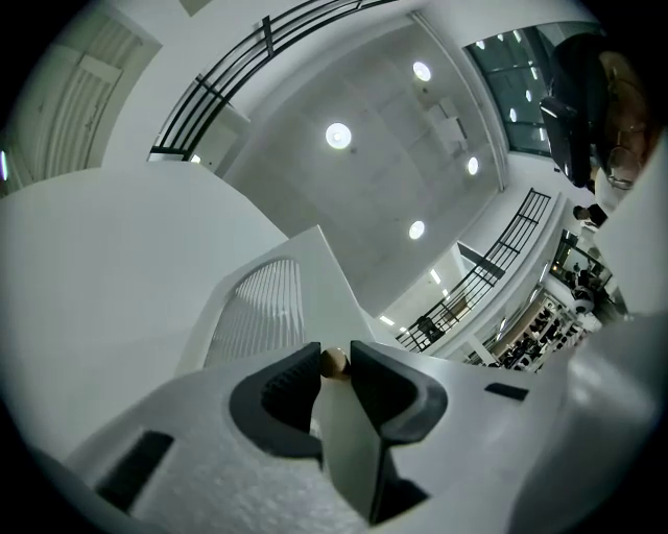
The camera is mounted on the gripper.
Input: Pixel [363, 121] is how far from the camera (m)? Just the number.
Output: 3.13
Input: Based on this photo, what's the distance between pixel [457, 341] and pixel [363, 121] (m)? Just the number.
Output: 5.98
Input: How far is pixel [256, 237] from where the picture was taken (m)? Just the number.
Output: 1.24
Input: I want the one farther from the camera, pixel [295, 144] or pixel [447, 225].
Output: pixel [447, 225]
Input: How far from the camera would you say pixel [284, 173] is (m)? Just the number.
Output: 3.53
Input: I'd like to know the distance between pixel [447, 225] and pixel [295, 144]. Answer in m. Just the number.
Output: 5.59
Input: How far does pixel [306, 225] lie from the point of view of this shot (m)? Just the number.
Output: 4.38
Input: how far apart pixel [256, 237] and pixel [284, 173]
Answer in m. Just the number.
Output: 3.15
